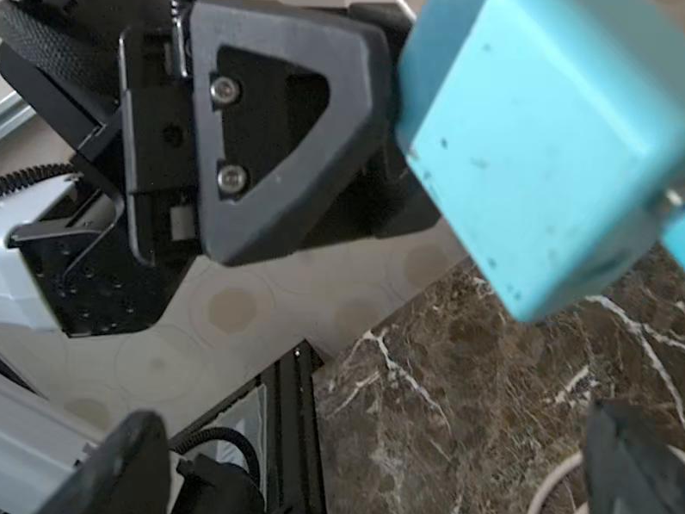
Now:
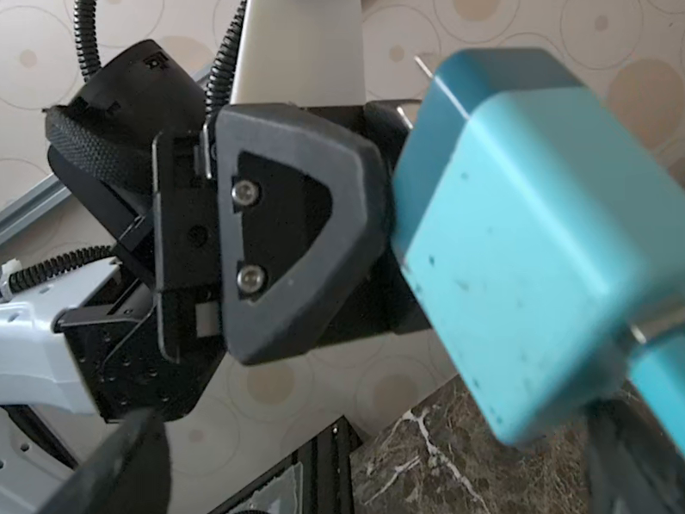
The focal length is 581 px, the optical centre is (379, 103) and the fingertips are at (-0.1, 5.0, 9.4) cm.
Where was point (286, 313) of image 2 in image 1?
[274, 210]
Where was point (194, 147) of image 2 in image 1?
[164, 45]
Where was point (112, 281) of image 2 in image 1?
[67, 198]
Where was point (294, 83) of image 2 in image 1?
out of view
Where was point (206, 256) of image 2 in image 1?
[181, 157]
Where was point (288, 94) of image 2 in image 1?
out of view
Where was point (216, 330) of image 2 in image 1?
[192, 233]
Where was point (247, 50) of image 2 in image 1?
out of view
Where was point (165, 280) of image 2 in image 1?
[138, 181]
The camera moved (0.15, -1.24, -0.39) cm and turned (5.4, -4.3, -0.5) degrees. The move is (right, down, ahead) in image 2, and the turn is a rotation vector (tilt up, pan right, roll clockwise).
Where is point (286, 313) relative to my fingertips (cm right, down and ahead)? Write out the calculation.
Match in image 1: (274, 210)
Lens distortion: small, but non-square pixels can throw off triangulation
Estimated depth ≈ 13.4 cm
Right of the camera ≈ -2.1 cm
Down from the camera ≈ 4.6 cm
From the fingertips = (right, down, depth) - fingertips = (-2.1, 4.6, 13.4) - (-0.1, 5.0, 9.4) = (-2.0, -0.4, 4.0) cm
Between the fingers? no
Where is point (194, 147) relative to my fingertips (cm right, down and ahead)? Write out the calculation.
Match in image 1: (164, 45)
Lens distortion: small, but non-square pixels can throw off triangulation
Estimated depth ≈ 18.0 cm
Right of the camera = (x - centre x) * depth / focal length = (194 - 379) * 18.0 / 581 = -5.7 cm
Down from the camera = (y - centre y) * depth / focal length = (147 - 103) * 18.0 / 581 = 1.4 cm
From the fingertips = (right, down, depth) - fingertips = (-5.7, 1.4, 18.0) - (-0.1, 5.0, 9.4) = (-5.6, -3.6, 8.6) cm
Between the fingers? no
